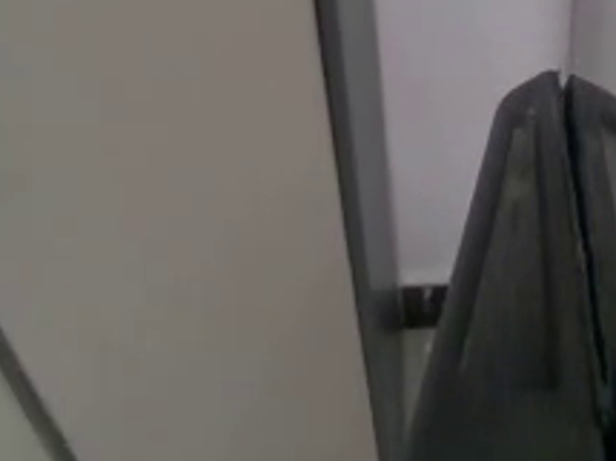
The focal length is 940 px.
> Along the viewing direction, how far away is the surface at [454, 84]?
About 882 millimetres.
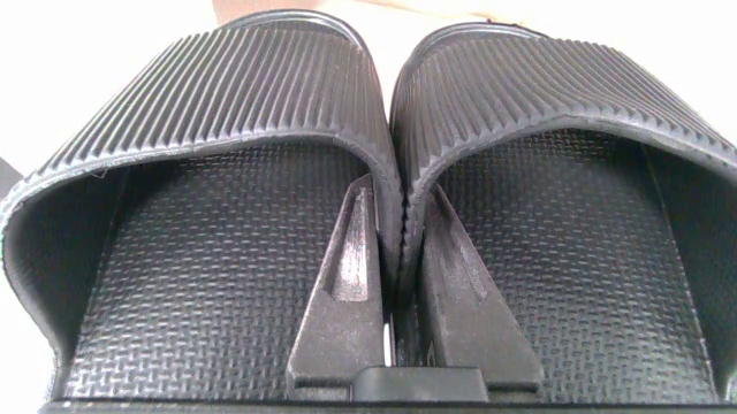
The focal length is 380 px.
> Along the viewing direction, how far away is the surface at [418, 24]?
About 447 millimetres.
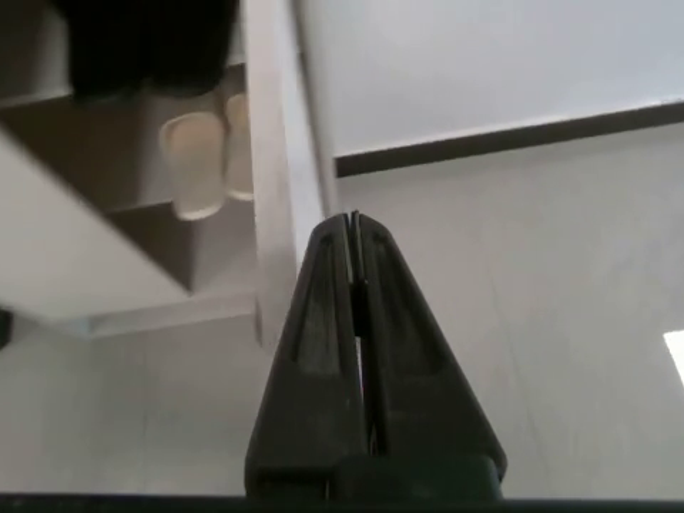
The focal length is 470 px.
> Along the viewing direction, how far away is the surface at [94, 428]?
About 926 millimetres.
